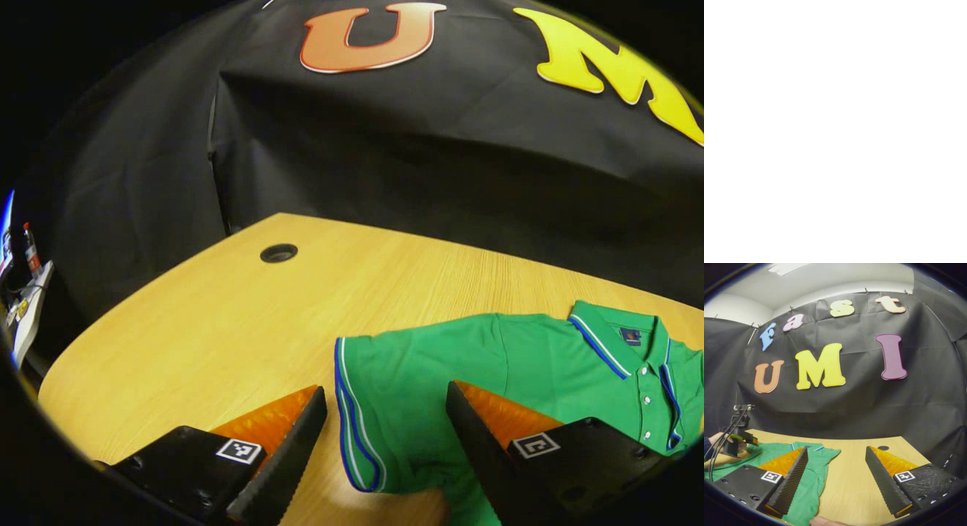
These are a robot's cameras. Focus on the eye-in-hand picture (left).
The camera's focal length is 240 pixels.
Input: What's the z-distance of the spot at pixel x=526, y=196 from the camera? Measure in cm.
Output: 26.9 centimetres
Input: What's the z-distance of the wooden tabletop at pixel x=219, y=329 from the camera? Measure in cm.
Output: 19.9 centimetres
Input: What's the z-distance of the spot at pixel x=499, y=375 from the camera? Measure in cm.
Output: 13.0 centimetres
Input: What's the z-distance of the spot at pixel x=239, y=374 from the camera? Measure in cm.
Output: 15.4 centimetres
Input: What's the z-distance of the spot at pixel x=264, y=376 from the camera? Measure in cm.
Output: 15.4 centimetres
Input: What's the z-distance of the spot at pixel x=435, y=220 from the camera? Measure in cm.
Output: 38.5 centimetres
